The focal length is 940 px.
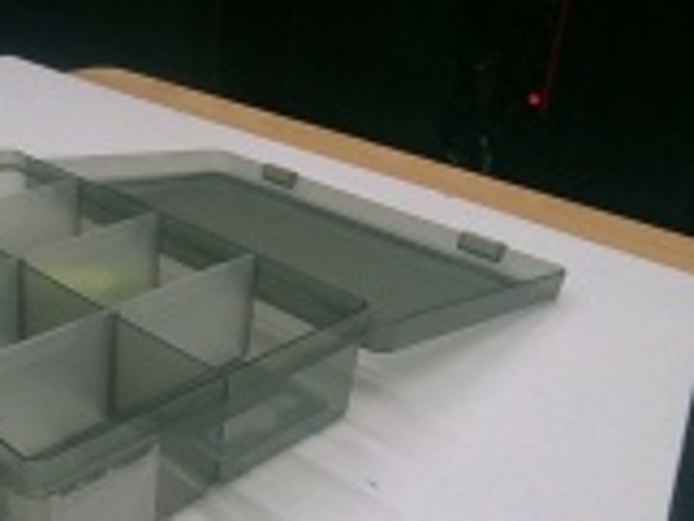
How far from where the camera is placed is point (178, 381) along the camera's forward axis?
0.260 meters

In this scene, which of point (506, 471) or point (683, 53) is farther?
point (683, 53)

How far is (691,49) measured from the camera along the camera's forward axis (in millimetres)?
1756

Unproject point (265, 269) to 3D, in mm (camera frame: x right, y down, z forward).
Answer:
(-28, 3, 317)

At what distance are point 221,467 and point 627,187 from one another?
1.705 m

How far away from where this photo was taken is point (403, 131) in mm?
1901

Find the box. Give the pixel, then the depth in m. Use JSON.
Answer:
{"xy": [45, 338], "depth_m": 0.251}

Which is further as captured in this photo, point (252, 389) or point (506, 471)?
point (506, 471)

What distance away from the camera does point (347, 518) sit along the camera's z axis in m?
0.264

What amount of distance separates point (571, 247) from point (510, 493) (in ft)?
0.673

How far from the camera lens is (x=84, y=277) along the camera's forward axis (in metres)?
0.321

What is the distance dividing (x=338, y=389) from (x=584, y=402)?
9.2 cm

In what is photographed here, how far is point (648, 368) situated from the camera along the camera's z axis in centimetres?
37.1

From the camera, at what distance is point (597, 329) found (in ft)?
1.297

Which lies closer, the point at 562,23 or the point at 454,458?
the point at 454,458

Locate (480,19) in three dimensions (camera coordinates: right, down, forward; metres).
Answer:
(0.231, -0.443, 1.852)

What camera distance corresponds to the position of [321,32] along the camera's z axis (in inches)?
74.11

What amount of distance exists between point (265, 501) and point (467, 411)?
8.9cm
